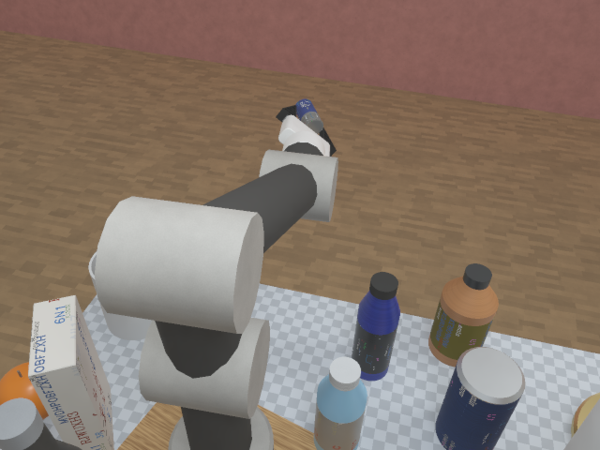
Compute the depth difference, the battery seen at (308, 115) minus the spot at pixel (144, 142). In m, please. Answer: about -1.785 meters
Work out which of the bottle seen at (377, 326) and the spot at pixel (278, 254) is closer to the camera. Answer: the bottle seen at (377, 326)
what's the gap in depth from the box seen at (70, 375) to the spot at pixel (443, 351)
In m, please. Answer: about 0.191 meters
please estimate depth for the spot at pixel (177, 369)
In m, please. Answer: about 0.415 meters
